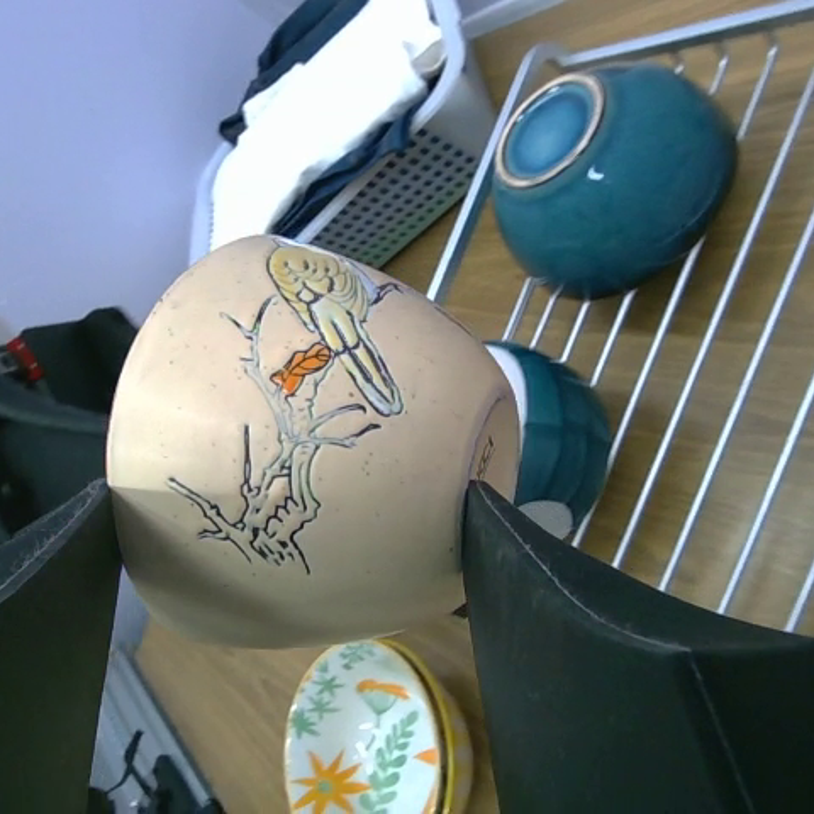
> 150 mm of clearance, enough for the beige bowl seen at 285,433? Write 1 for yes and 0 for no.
1
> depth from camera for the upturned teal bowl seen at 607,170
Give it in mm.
301 mm
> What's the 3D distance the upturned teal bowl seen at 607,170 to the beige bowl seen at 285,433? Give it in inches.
9.8 in
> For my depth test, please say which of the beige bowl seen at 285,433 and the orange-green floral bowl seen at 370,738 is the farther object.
the orange-green floral bowl
